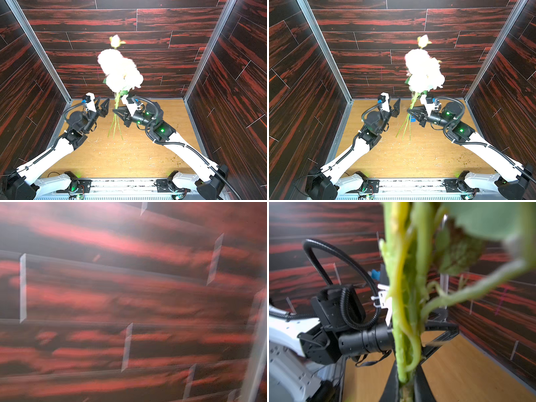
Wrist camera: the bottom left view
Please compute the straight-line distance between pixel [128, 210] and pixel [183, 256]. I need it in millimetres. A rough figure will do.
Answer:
162
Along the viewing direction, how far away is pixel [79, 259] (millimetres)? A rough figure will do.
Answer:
438
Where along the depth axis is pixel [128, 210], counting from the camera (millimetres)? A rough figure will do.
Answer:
467
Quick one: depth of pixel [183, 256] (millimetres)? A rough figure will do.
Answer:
541
